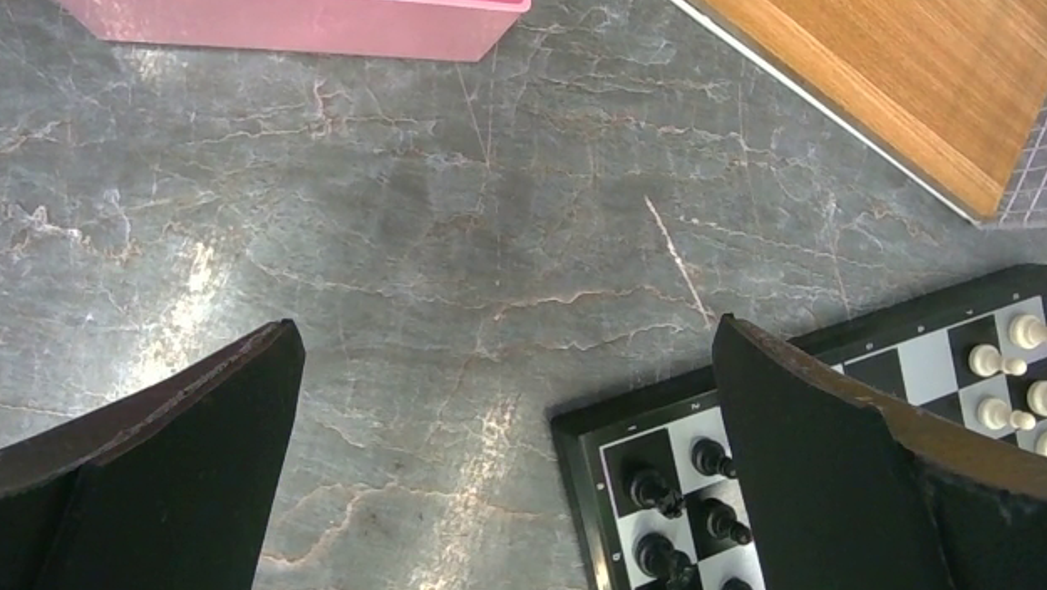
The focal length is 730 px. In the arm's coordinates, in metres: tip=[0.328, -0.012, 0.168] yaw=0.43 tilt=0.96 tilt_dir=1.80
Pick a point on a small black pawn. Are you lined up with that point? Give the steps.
Small black pawn: at (724, 527)
Going straight down, the gripper lands at: (404, 310)
Offset right in the picture ≈ 0.136 m
Offset up in the picture ≈ -0.094 m
Picture right, in the arm's axes = (cos(yaw), sin(yaw)) = (cos(0.43), sin(0.43)) = (0.909, 0.417)
Picture up, in the arm's axes = (-sin(yaw), cos(yaw)) = (-0.417, 0.909)
Move = offset right × picture right + offset up × picture up = 0.136 × (0.909, 0.417) + (-0.094) × (-0.417, 0.909) = (0.163, -0.029) m
Target = tip + move = (0.328, -0.012) + (0.163, -0.029) = (0.491, -0.041) m
Length of the move = √(0.163² + (-0.029)²) = 0.166 m
Lined up (within 0.02 m)? 0.166 ≥ 0.02, so no
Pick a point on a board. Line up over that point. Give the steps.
Board: at (902, 347)
Going straight down, the gripper lands at: (404, 310)
Offset right in the picture ≈ 0.240 m
Offset up in the picture ≈ -0.020 m
Picture right, in the arm's axes = (cos(yaw), sin(yaw)) = (cos(0.43), sin(0.43)) = (0.909, 0.417)
Picture up, in the arm's axes = (-sin(yaw), cos(yaw)) = (-0.417, 0.909)
Move = offset right × picture right + offset up × picture up = 0.240 × (0.909, 0.417) + (-0.020) × (-0.417, 0.909) = (0.226, 0.082) m
Target = tip + move = (0.328, -0.012) + (0.226, 0.082) = (0.554, 0.070) m
Length of the move = √(0.226² + 0.082²) = 0.240 m
Already lined up (within 0.02 m)? 0.240 ≥ 0.02, so no
